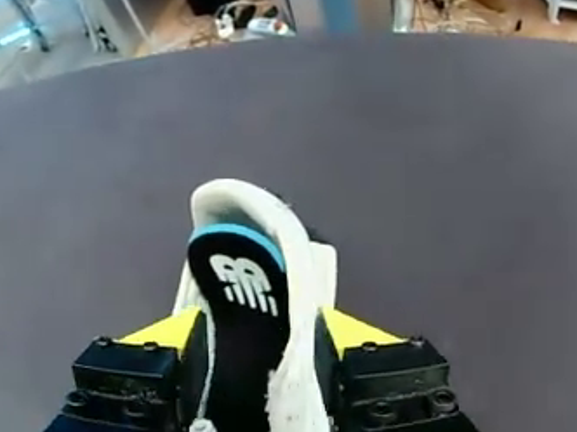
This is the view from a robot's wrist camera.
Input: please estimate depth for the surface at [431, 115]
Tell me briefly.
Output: Roughly 13.2 inches.
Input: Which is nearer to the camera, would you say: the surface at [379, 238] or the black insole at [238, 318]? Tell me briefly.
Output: The nearer one is the black insole at [238, 318].
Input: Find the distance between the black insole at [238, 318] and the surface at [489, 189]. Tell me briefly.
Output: About 9.2 inches.
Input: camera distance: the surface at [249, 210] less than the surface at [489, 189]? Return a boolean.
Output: True
